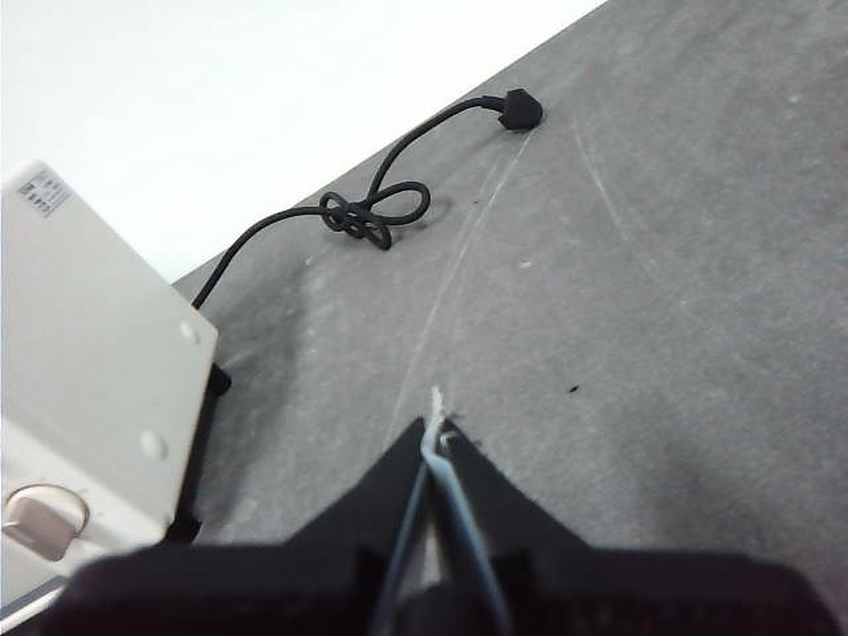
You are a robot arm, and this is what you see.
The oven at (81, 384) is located 26.3 cm from the end effector's fingertips.
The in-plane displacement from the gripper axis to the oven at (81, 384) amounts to 18.6 cm to the left and 7.6 cm down.
